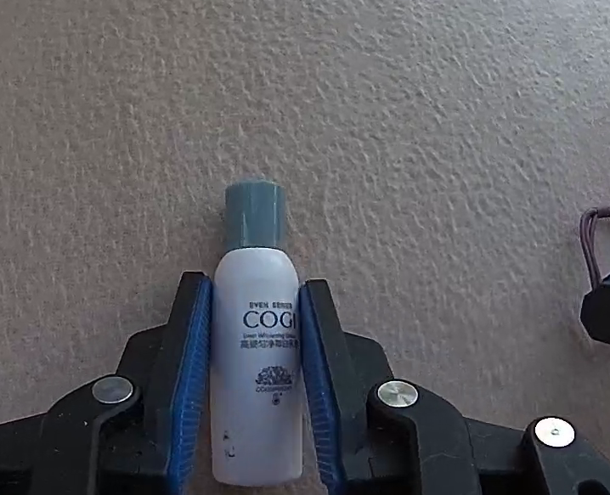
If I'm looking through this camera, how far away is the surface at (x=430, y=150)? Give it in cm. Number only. 16.0
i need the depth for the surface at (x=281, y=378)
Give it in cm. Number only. 11.4
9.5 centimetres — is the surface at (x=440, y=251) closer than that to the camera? No.
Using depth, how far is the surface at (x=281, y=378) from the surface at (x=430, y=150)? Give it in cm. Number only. 8.7
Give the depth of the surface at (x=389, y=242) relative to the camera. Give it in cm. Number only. 14.8
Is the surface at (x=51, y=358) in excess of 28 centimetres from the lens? No.
